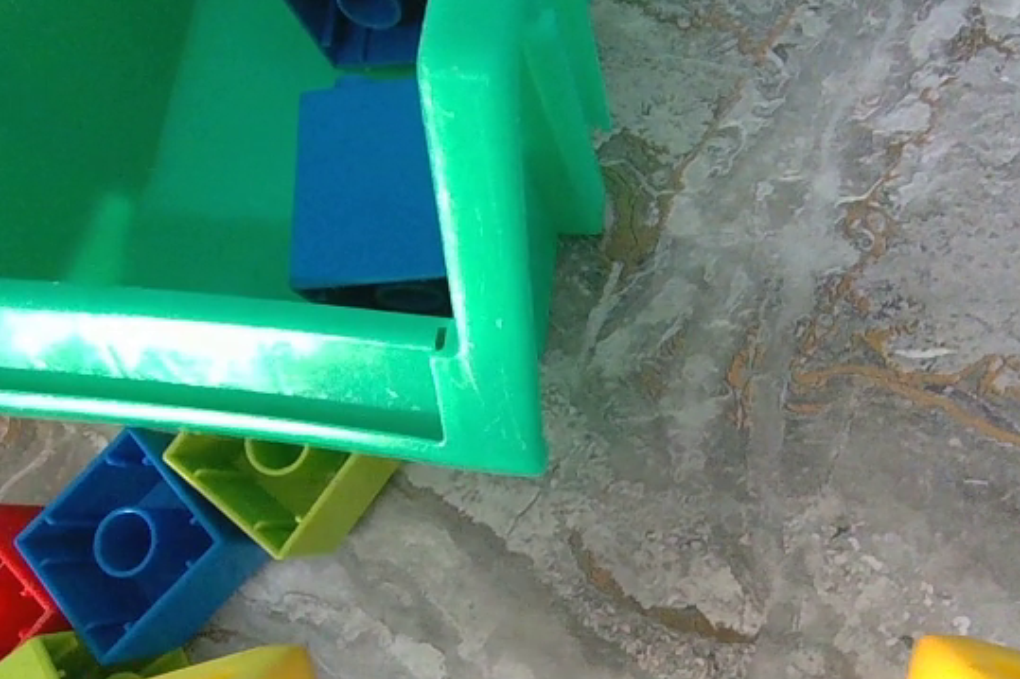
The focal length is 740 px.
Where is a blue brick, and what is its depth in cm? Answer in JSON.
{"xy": [137, 558], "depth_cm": 14.2}
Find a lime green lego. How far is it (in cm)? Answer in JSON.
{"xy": [292, 496], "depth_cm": 14.0}
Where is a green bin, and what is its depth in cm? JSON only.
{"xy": [158, 67], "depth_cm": 17.2}
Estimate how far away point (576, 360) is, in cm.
15.4
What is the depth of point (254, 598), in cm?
15.5
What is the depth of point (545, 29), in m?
0.087
